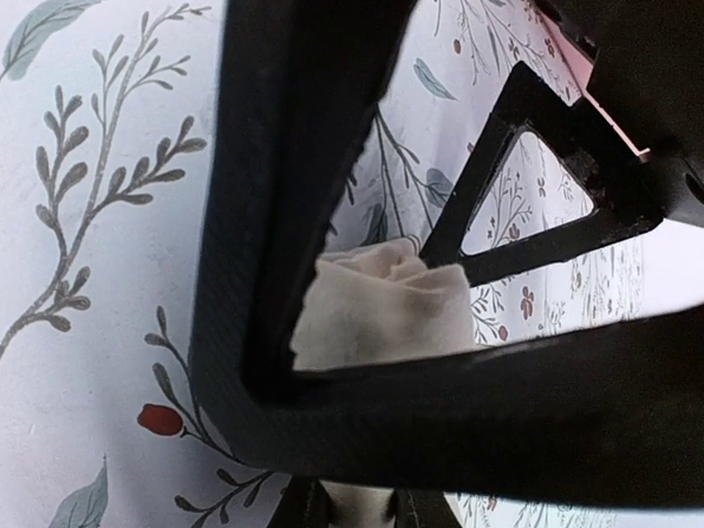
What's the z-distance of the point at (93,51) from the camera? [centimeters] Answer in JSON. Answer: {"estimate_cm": 6.7}
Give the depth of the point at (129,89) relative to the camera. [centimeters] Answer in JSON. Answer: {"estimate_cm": 7.3}
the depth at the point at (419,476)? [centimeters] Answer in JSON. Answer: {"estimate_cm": 3.3}
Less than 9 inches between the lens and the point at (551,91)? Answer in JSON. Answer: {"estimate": true}
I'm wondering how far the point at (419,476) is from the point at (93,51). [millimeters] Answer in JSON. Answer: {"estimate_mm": 97}
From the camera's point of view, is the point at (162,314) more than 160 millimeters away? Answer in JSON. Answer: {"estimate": false}
